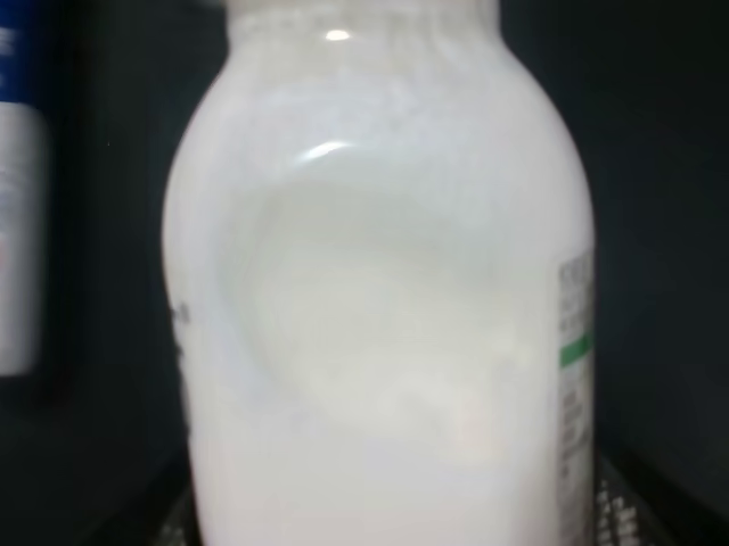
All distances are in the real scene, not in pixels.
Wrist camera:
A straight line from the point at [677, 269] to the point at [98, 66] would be 0.262 meters long.
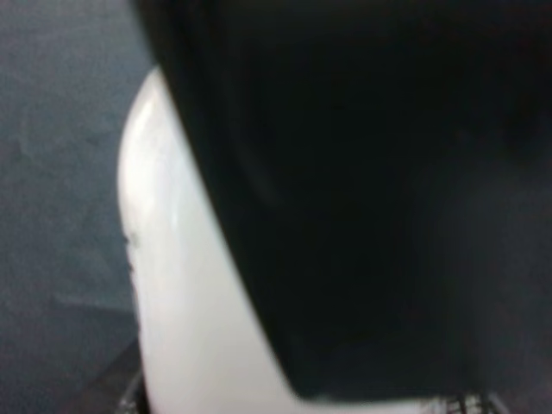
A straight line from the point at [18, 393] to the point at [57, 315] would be 0.045 meters long.
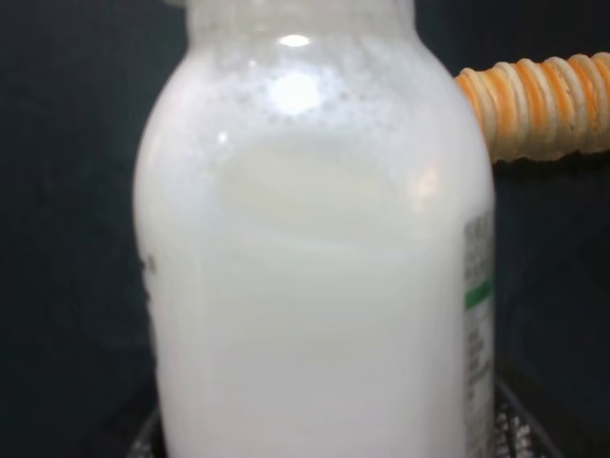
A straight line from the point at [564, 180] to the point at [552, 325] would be 0.092 meters long.
